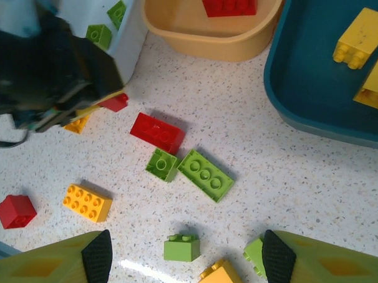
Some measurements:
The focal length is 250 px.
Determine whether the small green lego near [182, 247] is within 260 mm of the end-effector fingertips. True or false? True.
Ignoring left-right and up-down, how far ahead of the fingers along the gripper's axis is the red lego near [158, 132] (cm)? 21.5 cm ahead.
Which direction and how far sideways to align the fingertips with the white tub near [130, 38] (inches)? Best guess: 2.9 in left.
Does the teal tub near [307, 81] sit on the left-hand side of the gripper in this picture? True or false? False.
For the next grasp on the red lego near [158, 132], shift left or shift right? I'd say left.
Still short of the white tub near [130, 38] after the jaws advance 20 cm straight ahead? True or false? True.
